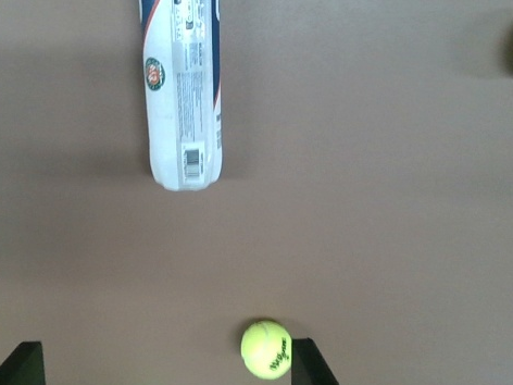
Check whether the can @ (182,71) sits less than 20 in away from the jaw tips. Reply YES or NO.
YES
